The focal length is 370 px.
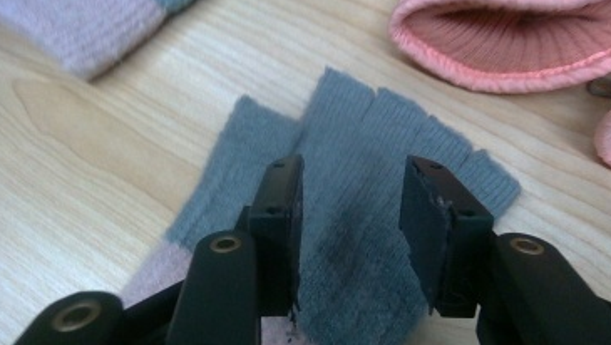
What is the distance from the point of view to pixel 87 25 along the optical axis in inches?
6.43

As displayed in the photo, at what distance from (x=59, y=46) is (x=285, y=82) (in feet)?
0.323

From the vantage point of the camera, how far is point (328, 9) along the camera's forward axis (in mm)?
188

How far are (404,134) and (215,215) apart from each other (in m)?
0.083

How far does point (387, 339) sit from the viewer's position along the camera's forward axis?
128 millimetres

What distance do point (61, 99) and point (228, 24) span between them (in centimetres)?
8.6

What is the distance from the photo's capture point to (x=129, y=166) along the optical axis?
15.8 cm

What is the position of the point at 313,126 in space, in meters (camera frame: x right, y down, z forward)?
(0.004, -0.020, 0.158)

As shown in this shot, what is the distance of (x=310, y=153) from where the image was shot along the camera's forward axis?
0.497ft

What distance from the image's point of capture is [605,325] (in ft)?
0.159

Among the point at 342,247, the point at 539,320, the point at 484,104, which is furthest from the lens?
the point at 484,104

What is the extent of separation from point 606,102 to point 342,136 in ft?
0.417

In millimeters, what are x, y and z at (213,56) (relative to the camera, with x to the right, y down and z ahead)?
(-45, -57, 178)

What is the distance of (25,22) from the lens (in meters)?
0.163

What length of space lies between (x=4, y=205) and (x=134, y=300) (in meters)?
0.072

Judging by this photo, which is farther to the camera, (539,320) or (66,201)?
(66,201)

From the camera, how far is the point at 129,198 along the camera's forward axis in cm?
15.3

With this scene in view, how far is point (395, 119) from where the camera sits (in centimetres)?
15.5

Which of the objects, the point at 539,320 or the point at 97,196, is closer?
the point at 539,320

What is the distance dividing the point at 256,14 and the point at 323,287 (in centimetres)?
13.9

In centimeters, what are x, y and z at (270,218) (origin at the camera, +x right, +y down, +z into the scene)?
(-0.7, 0.9, 7.4)

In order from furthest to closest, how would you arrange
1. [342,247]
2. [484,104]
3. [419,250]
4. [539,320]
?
[484,104]
[342,247]
[419,250]
[539,320]

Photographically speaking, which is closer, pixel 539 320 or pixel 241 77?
pixel 539 320
